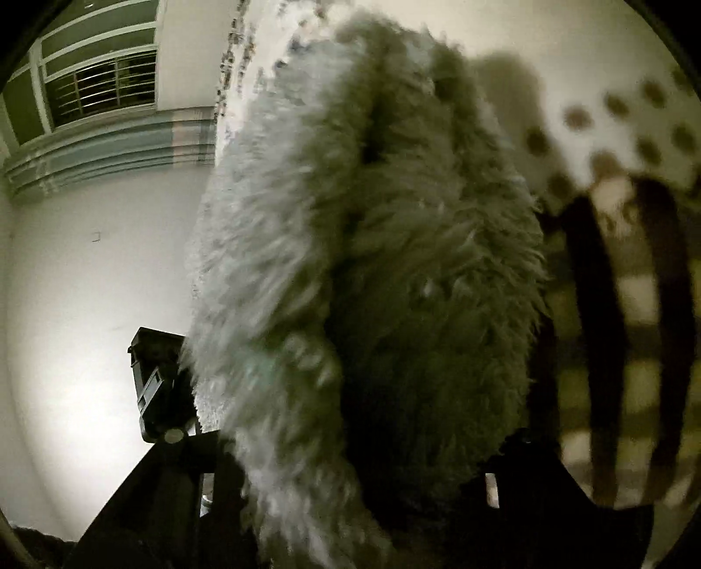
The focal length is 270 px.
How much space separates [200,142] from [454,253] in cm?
232.1

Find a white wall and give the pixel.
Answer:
(88, 263)

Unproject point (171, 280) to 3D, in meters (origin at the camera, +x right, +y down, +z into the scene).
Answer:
(-1.419, -0.076, 1.710)

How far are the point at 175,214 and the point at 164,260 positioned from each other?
0.409 m

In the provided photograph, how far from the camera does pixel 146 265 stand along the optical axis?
160.0cm

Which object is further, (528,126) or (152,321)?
(152,321)

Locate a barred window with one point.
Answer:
[101, 92]

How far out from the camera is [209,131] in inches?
61.09

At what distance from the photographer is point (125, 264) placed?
149.9 cm

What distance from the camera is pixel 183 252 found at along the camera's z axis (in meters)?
1.800

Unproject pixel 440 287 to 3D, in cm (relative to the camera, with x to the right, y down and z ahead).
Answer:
(1.8, -0.1, 5.4)

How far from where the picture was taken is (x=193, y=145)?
1622 millimetres

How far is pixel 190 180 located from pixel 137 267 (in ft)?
2.890

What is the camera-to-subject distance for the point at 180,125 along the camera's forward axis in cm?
135.2

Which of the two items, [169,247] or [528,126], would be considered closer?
[528,126]

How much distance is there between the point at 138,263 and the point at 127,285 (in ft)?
0.629

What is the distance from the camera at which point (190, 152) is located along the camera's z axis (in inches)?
65.80

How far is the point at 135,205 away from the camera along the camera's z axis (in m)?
1.566
